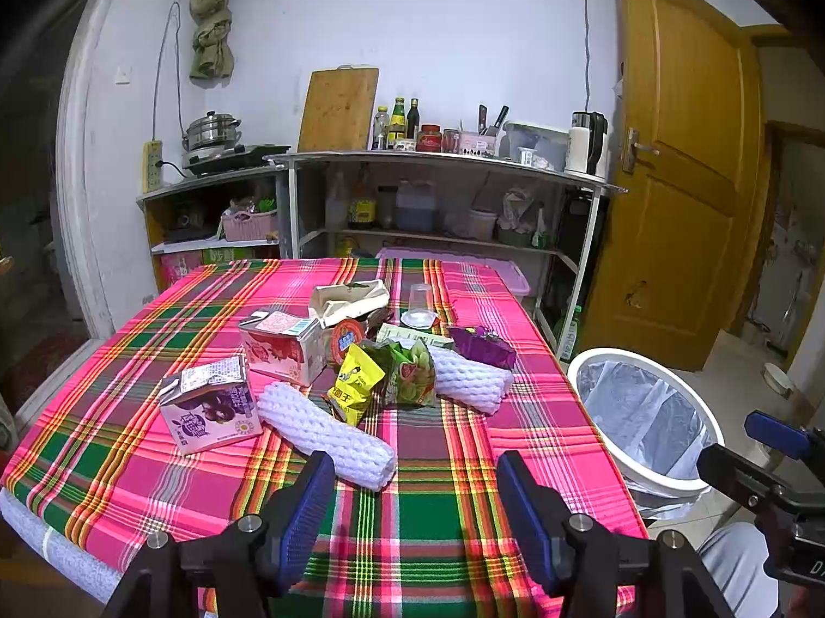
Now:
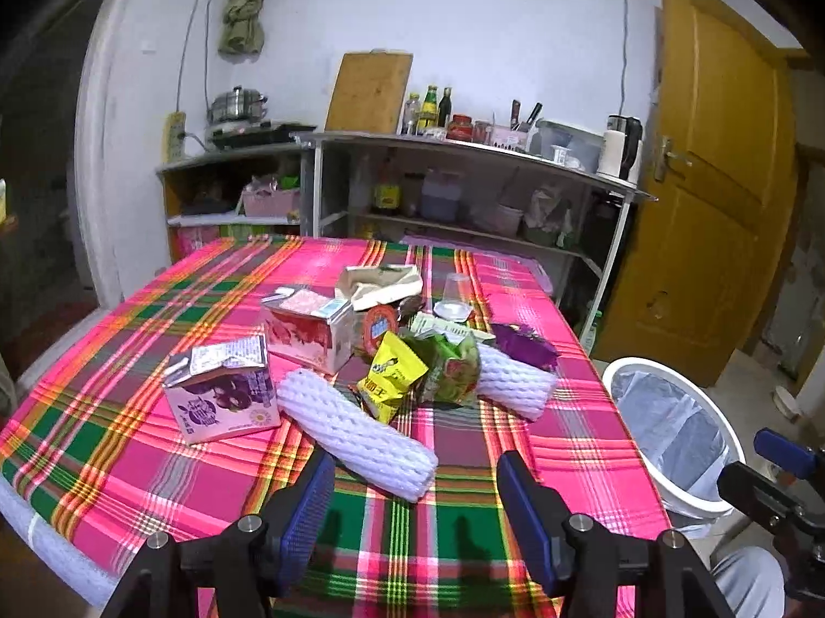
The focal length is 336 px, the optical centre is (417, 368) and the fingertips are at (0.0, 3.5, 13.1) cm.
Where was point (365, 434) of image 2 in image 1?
[332, 434]
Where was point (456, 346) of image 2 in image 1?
[408, 351]
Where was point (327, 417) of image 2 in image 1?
[299, 422]
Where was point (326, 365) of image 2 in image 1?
[300, 378]
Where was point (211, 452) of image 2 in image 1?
[204, 460]
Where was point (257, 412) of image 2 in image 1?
[241, 422]
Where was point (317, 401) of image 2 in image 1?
[291, 409]
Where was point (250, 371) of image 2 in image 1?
[232, 386]
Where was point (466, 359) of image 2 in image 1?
[417, 363]
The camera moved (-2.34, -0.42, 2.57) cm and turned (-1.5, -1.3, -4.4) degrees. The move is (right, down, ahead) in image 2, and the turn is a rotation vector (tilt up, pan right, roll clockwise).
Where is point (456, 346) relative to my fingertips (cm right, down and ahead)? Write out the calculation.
Match in image 1: (408, 351)
Lens distortion: small
Without the rotation = (408, 351) rotated by (1.5, 1.3, 4.4) degrees = (417, 342)
Shift in x = 417 − 456 = -39 px
Pixels from centre = 417 − 417 = 0 px
Depth = (focal length × move right − pixels from centre × move ahead) / shift = (336 × (-2.34) − 0 × 2.57) / (-39) = (-786.24 − 0) / (-39) = -786.24 / (-39) = 20.2 cm
Right of the camera = (x − centre x) × depth / focal length = (456 − 417) × 20.2 / 336 = 2.3 cm
Down from the camera = (y − centre y) × depth / focal length = (346 − 368) × 20.2 / 336 = -1.3 cm
From the fingertips = (right, down, depth) − fingertips = (2.3, -1.3, 20.2) − (0.0, 3.5, 13.1) = (2.3, -4.8, 7.1) cm
Is that point where the fingertips would close? no
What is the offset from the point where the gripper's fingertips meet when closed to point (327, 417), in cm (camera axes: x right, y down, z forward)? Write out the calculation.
Match in image 1: (299, 422)
Lens distortion: too large to triangulate
Depth ≈ 18.7 cm
Right of the camera ≈ -5.2 cm
Down from the camera ≈ 2.8 cm
From the fingertips = (right, down, depth) − fingertips = (-5.2, 2.8, 18.7) − (0.0, 3.5, 13.1) = (-5.2, -0.7, 5.6) cm
Is that point where the fingertips would close? no
